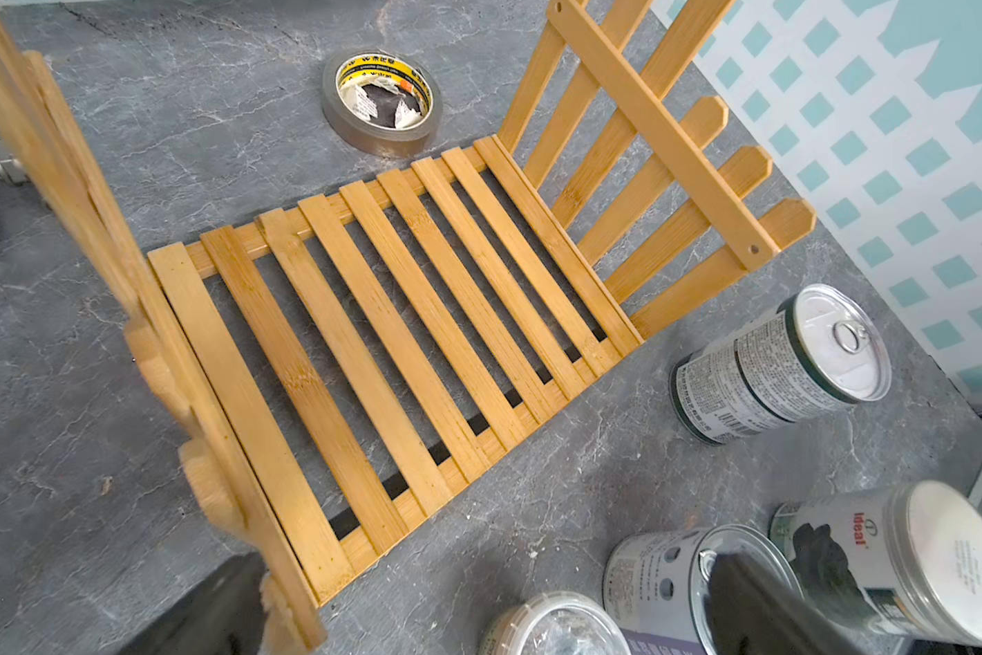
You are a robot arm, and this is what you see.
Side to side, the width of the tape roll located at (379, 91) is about 10 centimeters.
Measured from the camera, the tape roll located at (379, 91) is 40 centimeters away.
